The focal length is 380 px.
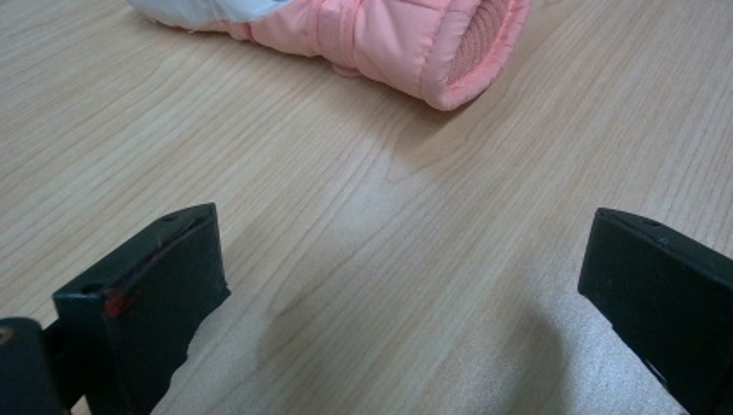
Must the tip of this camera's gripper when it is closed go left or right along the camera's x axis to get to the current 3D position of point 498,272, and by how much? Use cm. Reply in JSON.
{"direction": "right", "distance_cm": 3.0}

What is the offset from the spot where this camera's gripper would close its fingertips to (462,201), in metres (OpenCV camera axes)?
(0.023, -0.010, 0.013)

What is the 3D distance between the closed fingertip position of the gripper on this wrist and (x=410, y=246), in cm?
0.9

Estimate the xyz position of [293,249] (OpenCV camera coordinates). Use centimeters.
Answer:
(-2.4, 1.4, 12.2)

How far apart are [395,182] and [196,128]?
3.42 inches

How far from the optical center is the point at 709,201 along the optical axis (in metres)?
0.119

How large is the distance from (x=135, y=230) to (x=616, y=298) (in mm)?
143

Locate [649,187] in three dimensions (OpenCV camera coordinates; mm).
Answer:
(94, -7, 124)

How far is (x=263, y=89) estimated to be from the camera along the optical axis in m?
0.165

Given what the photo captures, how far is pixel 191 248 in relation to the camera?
7.7 centimetres

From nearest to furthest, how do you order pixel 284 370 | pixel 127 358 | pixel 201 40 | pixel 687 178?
pixel 127 358, pixel 284 370, pixel 687 178, pixel 201 40

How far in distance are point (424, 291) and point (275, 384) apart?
0.049m

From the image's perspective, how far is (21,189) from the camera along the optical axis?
0.145 m

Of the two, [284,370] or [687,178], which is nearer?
[284,370]

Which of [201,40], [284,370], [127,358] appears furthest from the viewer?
[201,40]

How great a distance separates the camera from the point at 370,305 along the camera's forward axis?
11.1cm

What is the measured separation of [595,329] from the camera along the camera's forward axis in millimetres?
102

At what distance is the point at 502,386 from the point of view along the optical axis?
97mm

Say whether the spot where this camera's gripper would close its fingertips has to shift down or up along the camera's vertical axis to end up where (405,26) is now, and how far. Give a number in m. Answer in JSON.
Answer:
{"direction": "up", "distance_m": 0.068}

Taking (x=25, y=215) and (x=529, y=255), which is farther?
(x=25, y=215)

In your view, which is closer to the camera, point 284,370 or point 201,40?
point 284,370

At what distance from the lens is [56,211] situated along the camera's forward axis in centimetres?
13.8

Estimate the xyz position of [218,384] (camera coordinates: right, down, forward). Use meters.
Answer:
(-0.041, 0.048, 0.102)

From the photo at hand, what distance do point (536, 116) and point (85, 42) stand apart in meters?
0.225

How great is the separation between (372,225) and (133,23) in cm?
18.3

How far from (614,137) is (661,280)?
0.287ft

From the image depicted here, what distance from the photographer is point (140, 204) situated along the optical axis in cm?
13.7
